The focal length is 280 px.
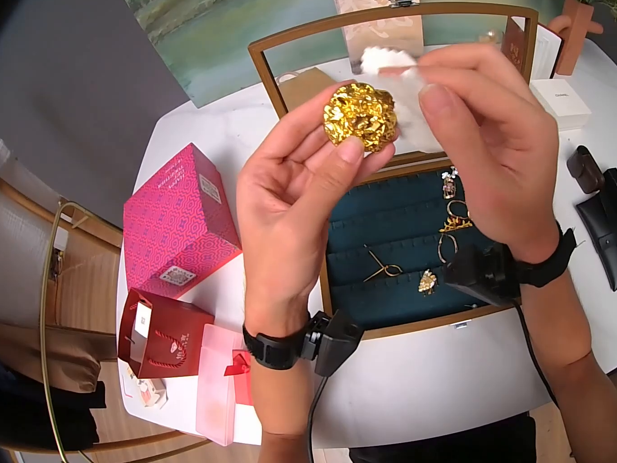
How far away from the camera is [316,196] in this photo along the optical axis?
0.482 ft

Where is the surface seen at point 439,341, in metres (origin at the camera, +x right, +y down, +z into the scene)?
(0.179, 0.156, 0.336)

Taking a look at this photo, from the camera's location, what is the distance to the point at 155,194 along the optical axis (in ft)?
1.58

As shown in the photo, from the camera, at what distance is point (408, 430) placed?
0.30 metres

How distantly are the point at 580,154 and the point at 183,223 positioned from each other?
0.68 m

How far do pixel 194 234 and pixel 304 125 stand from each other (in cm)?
30.0

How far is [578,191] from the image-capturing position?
1.018 ft

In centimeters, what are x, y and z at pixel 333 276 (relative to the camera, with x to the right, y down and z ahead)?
(3.5, 6.5, 39.6)

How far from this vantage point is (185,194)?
1.442ft

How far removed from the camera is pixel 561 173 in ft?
1.12

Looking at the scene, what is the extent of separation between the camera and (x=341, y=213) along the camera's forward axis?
0.43 metres

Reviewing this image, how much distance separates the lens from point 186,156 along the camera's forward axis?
1.585 feet

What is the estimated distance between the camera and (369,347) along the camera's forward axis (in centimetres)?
36.5

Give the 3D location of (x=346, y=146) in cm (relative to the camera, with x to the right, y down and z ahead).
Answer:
(2.0, -4.7, 14.9)
